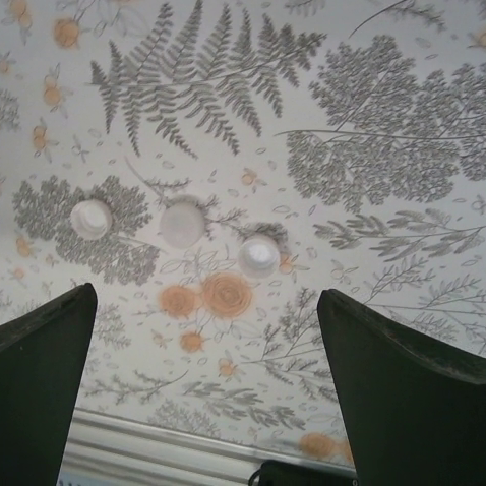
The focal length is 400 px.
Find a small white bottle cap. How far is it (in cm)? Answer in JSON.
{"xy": [92, 221], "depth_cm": 31.6}
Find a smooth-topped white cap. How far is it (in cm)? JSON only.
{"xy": [259, 256], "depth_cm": 28.4}
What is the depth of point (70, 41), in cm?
27.6
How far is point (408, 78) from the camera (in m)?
0.239
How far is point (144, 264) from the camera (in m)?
0.322
